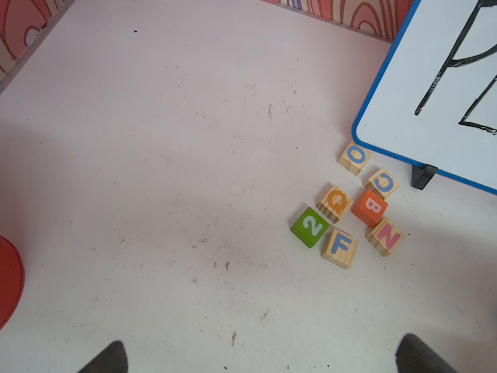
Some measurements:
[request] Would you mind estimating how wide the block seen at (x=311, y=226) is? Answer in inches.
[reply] 1.2 inches
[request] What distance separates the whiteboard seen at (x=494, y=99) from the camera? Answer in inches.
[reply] 10.8 inches
